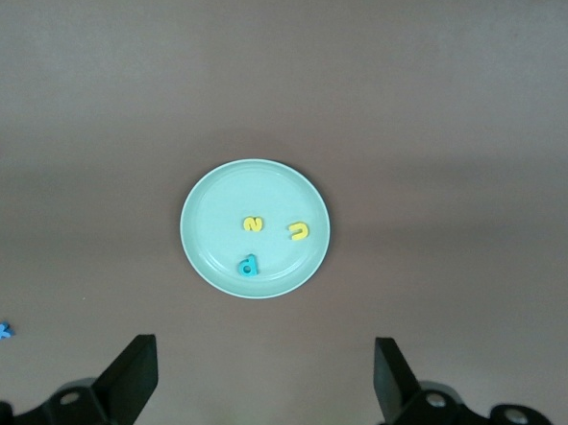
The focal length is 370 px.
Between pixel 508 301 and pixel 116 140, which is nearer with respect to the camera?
pixel 116 140

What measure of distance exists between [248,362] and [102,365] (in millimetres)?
234

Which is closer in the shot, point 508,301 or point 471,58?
point 471,58

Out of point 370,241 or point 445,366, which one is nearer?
point 370,241

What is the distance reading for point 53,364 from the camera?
598mm

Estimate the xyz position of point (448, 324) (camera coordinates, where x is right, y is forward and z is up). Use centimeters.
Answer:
(25.0, 55.6, -17.1)

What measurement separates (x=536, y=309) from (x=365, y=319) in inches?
10.13

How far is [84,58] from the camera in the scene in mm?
458

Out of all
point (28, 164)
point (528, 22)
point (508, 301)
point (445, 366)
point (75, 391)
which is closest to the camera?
point (75, 391)

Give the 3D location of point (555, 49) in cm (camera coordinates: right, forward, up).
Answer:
(33.1, 44.0, 20.0)

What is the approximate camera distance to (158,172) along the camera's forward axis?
0.50 meters

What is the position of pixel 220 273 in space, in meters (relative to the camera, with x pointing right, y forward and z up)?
(-0.090, 0.530, -0.087)

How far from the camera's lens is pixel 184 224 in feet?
1.62

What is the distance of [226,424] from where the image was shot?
62.7 centimetres

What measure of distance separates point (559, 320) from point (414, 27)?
48.1 centimetres

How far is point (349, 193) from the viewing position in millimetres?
501

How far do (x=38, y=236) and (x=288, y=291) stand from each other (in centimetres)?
36.3

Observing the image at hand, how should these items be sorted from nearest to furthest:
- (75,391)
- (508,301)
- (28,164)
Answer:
(75,391) → (28,164) → (508,301)

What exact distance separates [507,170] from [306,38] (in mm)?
315

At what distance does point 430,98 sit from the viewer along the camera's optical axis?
46.1 cm

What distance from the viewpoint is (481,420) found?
10.2cm

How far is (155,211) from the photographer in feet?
1.69

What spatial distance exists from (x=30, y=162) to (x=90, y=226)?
113 millimetres
